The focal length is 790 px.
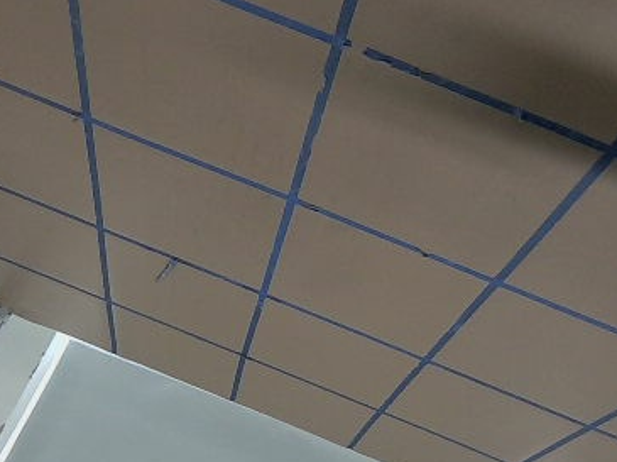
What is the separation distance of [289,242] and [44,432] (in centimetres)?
183.8

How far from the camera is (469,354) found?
3.299ft

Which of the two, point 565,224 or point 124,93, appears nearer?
point 565,224

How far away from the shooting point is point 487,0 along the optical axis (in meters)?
0.58

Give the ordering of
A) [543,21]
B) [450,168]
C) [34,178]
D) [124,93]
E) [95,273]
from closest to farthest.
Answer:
[543,21], [450,168], [124,93], [34,178], [95,273]

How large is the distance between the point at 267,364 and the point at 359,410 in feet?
0.57

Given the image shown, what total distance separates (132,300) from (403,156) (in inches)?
25.12

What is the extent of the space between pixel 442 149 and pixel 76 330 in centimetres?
93.5

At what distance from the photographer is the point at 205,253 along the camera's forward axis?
1020mm

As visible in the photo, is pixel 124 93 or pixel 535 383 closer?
pixel 124 93

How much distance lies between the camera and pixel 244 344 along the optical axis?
122.4 cm

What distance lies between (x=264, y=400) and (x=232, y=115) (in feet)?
2.47

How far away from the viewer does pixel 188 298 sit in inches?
45.48

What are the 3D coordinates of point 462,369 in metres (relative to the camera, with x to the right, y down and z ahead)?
(0.206, 0.186, 1.048)

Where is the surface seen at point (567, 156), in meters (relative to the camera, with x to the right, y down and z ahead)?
(0.216, -0.062, 0.671)

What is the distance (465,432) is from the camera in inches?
47.78

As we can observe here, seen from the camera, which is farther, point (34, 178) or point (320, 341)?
point (320, 341)

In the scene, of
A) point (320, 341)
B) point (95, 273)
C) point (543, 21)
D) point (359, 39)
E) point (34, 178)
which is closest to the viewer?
point (543, 21)

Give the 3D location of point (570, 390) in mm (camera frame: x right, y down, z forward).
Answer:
(333, 202, 996)

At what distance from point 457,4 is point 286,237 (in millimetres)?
403

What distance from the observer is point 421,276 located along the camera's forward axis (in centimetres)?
89.4

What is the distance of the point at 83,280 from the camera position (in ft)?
4.03

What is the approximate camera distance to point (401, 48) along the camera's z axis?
636 millimetres
